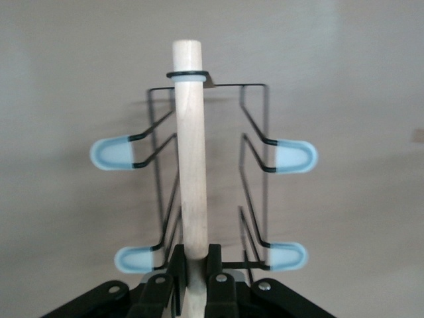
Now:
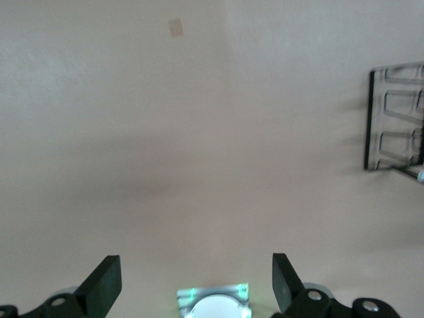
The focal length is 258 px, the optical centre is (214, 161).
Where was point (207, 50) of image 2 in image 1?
[11, 99]
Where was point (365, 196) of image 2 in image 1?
hidden
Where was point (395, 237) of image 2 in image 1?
out of view
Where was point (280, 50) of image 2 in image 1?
[128, 98]
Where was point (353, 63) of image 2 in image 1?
[237, 114]
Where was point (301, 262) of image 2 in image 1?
out of view
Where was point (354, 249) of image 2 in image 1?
out of view
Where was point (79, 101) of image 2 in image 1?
out of view
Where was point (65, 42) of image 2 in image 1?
out of view
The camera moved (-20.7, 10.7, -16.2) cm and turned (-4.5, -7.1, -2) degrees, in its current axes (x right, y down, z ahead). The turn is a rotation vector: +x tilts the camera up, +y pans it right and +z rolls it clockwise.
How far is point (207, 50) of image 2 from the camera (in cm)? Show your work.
Same point in image 1: (11, 99)
Lens distortion: small
Corrected for the turn = (11, 99) rotated by (4.5, 7.1, 2) degrees = (57, 77)
Parallax in x = 57 - 207 = -150 px
Pixels from centre = 57 - 214 = -157 px
Depth = (focal length · move right - pixels from centre · move ahead) / parallax = (258 · (-20.7) - (-157) · (-16.2)) / (-150) = (-5340.6 - 2543.4) / (-150) = -7884 / (-150) = 52.6 cm
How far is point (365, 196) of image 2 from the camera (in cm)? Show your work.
Same point in image 1: hidden, so can't triangulate
Depth by eye ≈ 62.3 cm
